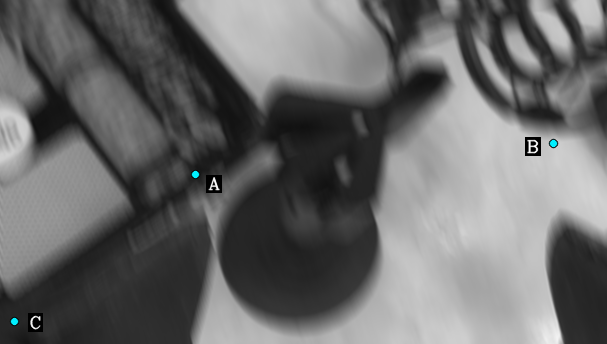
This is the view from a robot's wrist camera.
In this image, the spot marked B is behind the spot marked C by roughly 348 millimetres.
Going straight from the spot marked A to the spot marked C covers 294 millimetres.
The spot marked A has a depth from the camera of 381 millimetres.
